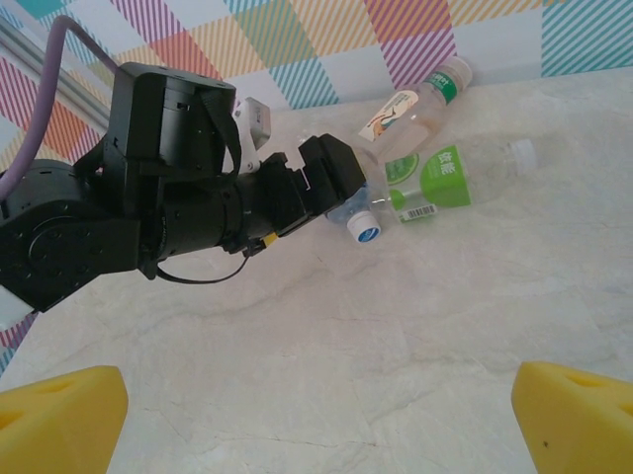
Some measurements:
* **more remote of the green-labelled bottle at <434, 179> and the white-labelled bottle at <402, 111>:** The white-labelled bottle
* **pixel <132, 30> camera range:** 22.6 inches
* **pixel <571, 288> distance from viewpoint:** 12.8 inches
* **pixel <517, 310> z distance from camera:** 13.2 inches
* **more remote of pixel <577, 407> and pixel <411, 173>:** Pixel <411, 173>
* **camera-to-pixel <406, 60> distance:** 19.2 inches
